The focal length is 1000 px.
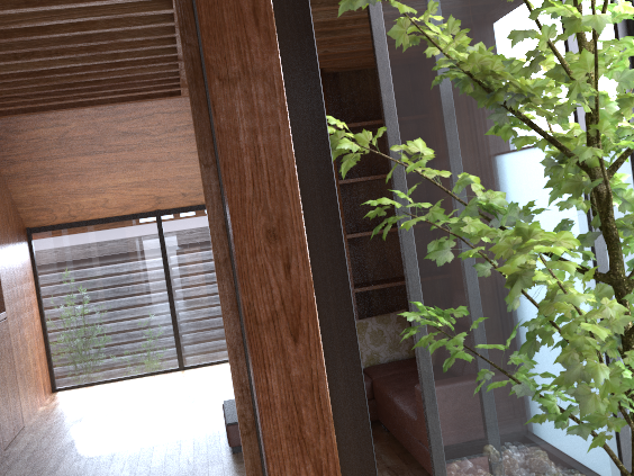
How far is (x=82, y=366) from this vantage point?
31.7 feet

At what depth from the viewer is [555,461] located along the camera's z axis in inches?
144

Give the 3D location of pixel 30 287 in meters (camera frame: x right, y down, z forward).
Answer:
(-2.58, 0.45, 9.33)

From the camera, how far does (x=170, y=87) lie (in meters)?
6.76

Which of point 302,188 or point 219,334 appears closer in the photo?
point 302,188

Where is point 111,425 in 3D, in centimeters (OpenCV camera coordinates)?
(-150, 138, 749)

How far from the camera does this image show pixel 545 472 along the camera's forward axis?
365cm

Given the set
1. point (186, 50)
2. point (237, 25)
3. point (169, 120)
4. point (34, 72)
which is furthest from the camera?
point (169, 120)

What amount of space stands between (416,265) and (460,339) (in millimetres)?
831

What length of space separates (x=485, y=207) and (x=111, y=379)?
746 centimetres

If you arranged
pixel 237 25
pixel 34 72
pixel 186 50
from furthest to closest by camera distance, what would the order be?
pixel 34 72 > pixel 186 50 > pixel 237 25

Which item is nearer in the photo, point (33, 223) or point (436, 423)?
point (436, 423)

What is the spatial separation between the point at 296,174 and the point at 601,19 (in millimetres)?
1081

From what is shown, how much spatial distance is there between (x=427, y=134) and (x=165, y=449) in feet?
11.7

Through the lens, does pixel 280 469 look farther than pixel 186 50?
No

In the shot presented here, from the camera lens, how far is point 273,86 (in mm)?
1393

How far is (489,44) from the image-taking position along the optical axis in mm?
3597

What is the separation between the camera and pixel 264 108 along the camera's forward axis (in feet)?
4.57

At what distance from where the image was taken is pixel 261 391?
1397 millimetres

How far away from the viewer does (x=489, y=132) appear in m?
2.73

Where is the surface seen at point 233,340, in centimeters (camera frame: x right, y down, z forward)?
(-29, 35, 349)

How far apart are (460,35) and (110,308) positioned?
24.9ft

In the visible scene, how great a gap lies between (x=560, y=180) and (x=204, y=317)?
7.18m
